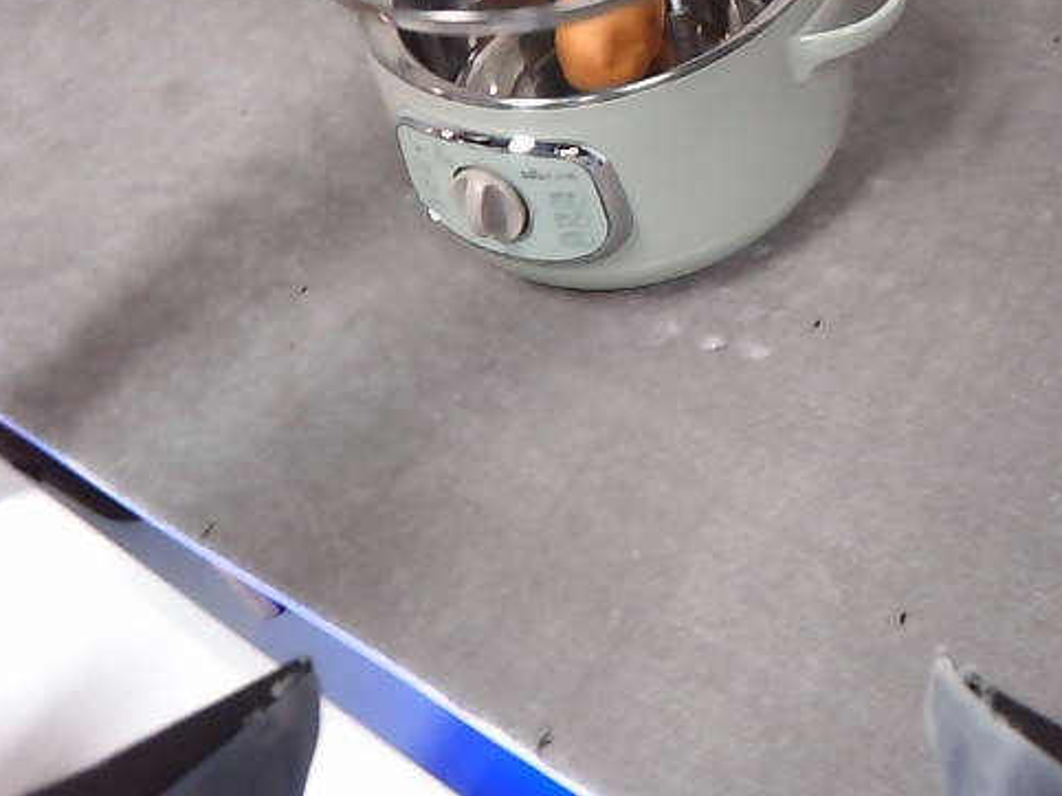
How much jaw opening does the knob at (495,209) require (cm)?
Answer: approximately 2.7 cm
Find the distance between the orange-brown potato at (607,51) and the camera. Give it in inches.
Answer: approximately 19.6 in
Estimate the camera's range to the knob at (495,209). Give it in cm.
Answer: approximately 46.5 cm
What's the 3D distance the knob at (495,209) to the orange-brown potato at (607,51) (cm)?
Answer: approximately 10.7 cm
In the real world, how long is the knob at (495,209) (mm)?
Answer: approximately 38 mm
